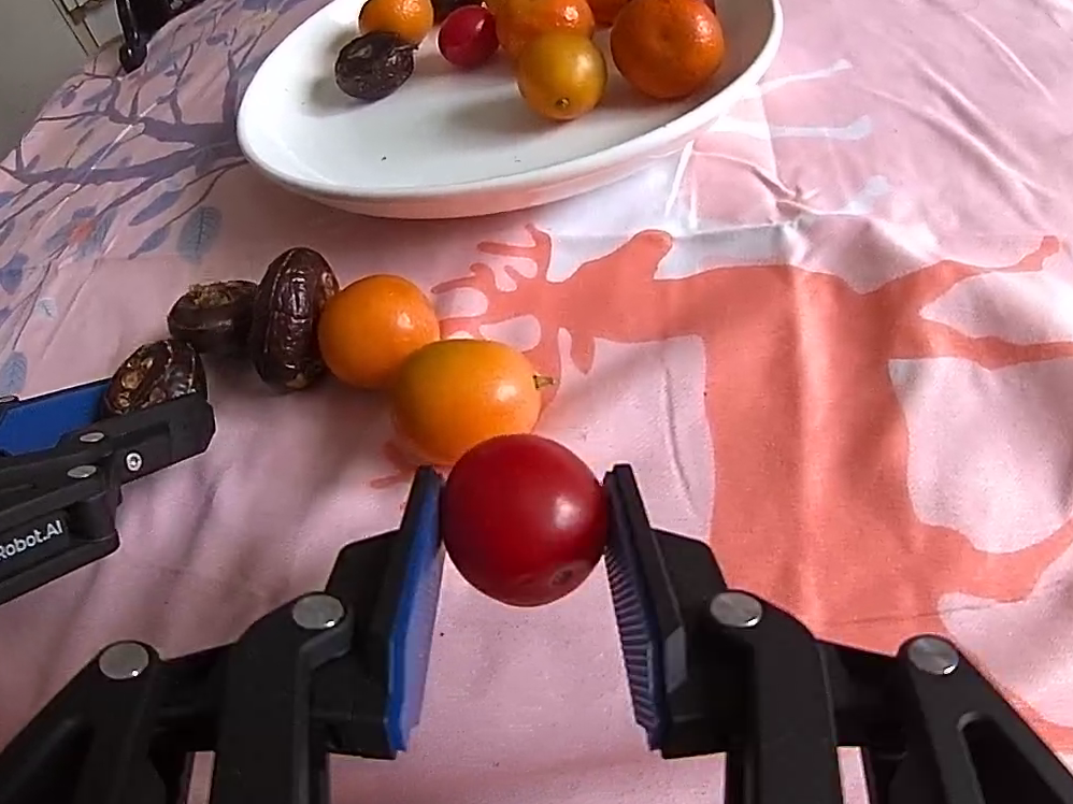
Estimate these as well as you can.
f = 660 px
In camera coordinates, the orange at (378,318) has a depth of 19.2 cm.
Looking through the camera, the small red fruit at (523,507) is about 10.7 cm away.
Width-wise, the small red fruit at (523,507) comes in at 2.9 cm.
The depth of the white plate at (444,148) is 27.4 cm.
